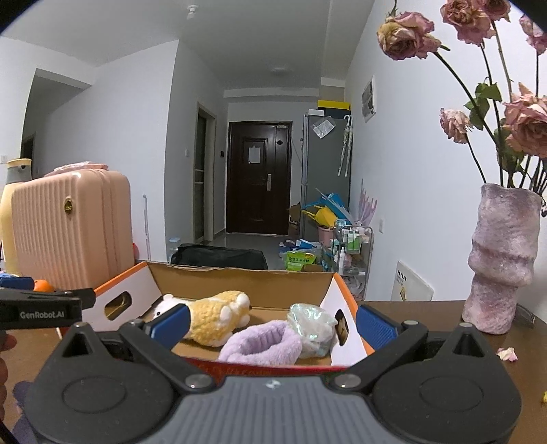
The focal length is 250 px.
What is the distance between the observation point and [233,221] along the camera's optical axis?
481.4cm

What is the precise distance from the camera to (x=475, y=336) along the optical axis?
0.066 meters

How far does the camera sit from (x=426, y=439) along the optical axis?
3.2 cm

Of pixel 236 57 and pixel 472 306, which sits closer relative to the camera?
pixel 472 306

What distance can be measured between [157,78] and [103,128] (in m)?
0.907

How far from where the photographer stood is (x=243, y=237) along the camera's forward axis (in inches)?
179.99

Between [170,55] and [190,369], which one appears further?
[170,55]

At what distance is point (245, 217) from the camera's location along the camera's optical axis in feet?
15.678

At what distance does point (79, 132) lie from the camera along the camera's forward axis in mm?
2371

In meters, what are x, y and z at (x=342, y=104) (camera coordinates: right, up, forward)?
(0.818, 1.706, 2.633)

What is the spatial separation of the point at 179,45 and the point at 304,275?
3127 millimetres

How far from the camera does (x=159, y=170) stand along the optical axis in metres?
2.437

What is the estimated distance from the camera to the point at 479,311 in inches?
12.25

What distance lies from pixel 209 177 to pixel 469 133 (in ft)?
12.220

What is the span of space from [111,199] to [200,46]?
3128mm

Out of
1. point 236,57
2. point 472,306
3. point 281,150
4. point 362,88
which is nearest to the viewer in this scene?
point 472,306

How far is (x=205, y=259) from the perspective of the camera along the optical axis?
119.4 cm

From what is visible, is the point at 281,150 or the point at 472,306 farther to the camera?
the point at 281,150

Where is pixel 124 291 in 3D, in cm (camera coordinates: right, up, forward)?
(-22.2, -6.6, 32.8)

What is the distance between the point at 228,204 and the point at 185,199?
1.681 metres

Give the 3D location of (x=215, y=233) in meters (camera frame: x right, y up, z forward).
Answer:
(-0.998, 0.224, 4.244)

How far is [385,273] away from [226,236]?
3465 millimetres

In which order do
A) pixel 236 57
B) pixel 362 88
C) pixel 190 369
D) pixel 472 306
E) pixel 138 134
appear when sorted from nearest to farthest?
pixel 190 369 < pixel 472 306 < pixel 362 88 < pixel 138 134 < pixel 236 57
